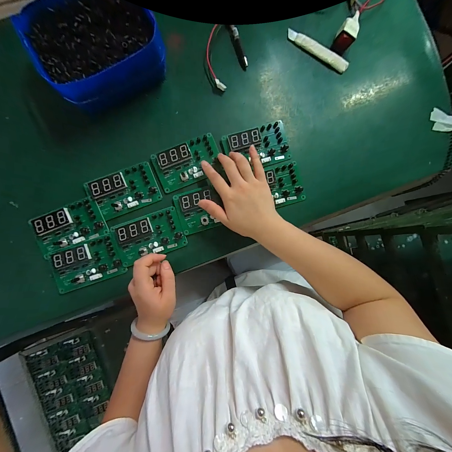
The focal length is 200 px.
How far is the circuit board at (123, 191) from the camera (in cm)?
35.8
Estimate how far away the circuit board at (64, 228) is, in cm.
35.2
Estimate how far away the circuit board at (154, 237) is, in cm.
35.6
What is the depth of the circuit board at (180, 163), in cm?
36.7
